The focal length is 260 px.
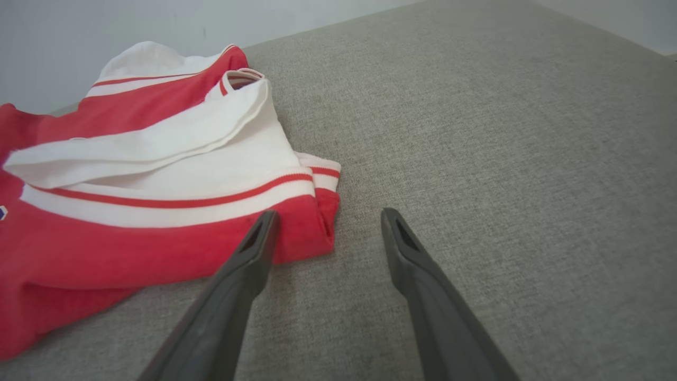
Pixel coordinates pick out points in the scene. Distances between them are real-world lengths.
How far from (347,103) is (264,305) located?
131mm

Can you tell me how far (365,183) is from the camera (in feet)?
0.43

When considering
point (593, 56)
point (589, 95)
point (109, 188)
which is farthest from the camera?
point (593, 56)

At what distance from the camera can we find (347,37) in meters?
0.26

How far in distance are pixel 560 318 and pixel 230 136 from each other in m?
0.16

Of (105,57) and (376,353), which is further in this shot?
(105,57)

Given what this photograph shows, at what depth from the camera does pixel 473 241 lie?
0.11m

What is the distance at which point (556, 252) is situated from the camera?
3.93 inches

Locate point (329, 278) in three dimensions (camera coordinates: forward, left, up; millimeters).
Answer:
(106, 3, -37)

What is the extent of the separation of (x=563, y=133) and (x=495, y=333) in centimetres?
11.3

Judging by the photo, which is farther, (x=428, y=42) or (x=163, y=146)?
(x=428, y=42)

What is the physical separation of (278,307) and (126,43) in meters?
0.56

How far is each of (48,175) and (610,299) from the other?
258 millimetres

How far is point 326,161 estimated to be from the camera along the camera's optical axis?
5.34 inches

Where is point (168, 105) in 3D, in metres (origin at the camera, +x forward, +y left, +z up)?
(0.191, 0.126, 0.062)

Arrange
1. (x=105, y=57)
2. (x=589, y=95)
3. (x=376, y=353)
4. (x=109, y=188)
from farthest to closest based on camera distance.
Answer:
1. (x=105, y=57)
2. (x=589, y=95)
3. (x=109, y=188)
4. (x=376, y=353)

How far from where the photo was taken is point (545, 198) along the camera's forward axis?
114 millimetres

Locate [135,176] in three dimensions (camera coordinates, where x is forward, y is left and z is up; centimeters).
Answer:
(13.5, 10.6, 0.6)

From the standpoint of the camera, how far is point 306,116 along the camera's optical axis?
17.2cm

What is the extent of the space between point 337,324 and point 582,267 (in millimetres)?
96

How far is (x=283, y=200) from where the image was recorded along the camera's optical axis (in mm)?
109

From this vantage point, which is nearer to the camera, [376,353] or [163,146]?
[376,353]

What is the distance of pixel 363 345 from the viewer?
0.09 meters
